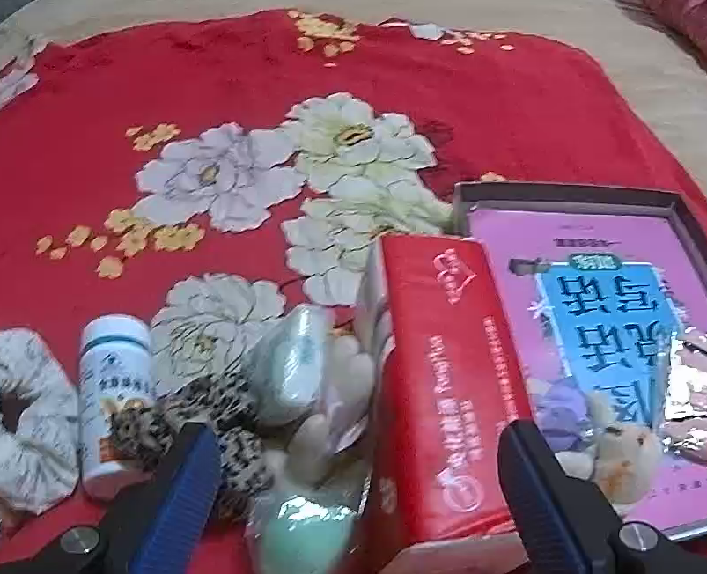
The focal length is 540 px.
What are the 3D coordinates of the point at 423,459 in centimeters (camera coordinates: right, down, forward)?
(2.9, 7.4, 22.1)

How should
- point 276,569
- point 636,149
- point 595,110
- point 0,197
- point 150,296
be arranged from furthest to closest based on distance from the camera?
point 595,110 > point 636,149 > point 0,197 > point 150,296 > point 276,569

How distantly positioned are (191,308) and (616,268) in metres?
0.34

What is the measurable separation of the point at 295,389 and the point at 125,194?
0.31m

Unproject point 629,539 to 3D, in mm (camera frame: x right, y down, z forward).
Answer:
(44, 40, 72)

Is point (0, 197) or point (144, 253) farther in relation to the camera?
point (0, 197)

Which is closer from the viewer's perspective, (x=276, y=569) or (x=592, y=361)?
(x=276, y=569)

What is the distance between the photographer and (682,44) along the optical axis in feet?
2.74

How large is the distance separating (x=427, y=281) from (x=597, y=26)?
82.4 cm

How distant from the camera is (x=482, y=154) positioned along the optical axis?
517 millimetres

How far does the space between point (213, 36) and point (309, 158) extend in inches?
11.71

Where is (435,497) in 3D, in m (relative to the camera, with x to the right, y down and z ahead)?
(0.033, 0.087, 0.209)

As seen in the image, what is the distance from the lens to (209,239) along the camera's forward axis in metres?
0.42

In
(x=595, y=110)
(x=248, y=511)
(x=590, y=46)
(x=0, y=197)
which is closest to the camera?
(x=248, y=511)

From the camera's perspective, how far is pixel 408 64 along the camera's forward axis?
626 millimetres

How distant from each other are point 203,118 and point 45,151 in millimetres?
183

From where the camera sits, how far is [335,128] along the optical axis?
0.53m

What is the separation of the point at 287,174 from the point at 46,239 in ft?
0.74

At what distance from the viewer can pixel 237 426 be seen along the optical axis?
273mm

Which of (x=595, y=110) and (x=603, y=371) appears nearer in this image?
(x=603, y=371)

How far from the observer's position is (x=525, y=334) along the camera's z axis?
37.1 centimetres

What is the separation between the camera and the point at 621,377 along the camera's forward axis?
1.128 feet

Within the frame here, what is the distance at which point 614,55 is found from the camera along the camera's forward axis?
0.75m
